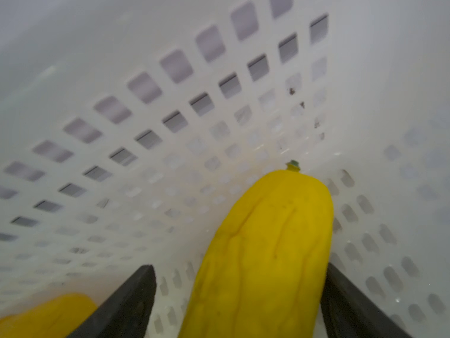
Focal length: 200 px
Query: how much do i slide the jaws over and up or down so they're lined up on the white perforated plastic basket at (133, 100)
(in cm) No need to be exact. Use signs: + is right and up.
Result: -3, 8
Query: Work out how far the yellow fruit at (260, 278) is from the camera's viewpoint. (in cm) No need to be exact.
Result: 7
Query: What's the range from the camera to the white perforated plastic basket at (133, 100), in cm? No need to be exact.
Result: 6
